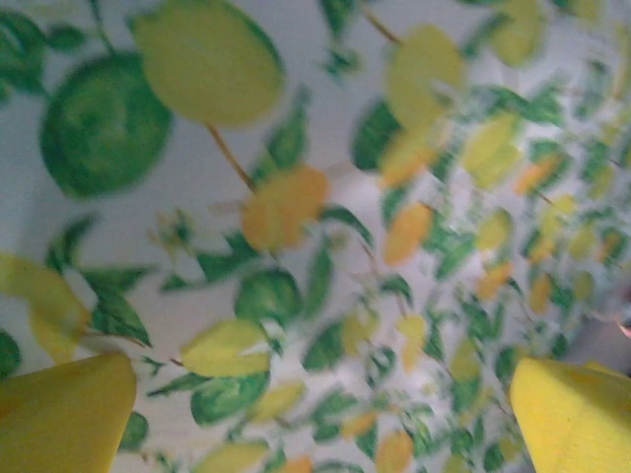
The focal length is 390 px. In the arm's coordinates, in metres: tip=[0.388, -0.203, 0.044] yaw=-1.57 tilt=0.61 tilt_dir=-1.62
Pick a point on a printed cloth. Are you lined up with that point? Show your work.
Printed cloth: pixel (296, 246)
Spot straight below the gripper: (267, 314)
Offset right in the image ≈ 0.010 m
Offset up in the image ≈ 0.020 m
Image right, in the arm's axes = (cos(yaw), sin(yaw)) = (cos(-1.57), sin(-1.57)) = (0.001, -1.000)
Image up, in the arm's axes = (-sin(yaw), cos(yaw)) = (1.000, 0.001)
Move = offset right * image right + offset up * image up = 0.010 * (0.001, -1.000) + 0.020 * (1.000, 0.001) = (0.020, -0.010) m
Goal = tip + move = (0.388, -0.203) + (0.020, -0.010) = (0.408, -0.213) m
Distance to move = sqrt(0.020^2 + (-0.010)^2) = 0.022 m
Lined up (within 0.02 m)? 0.022 >= 0.02, so no
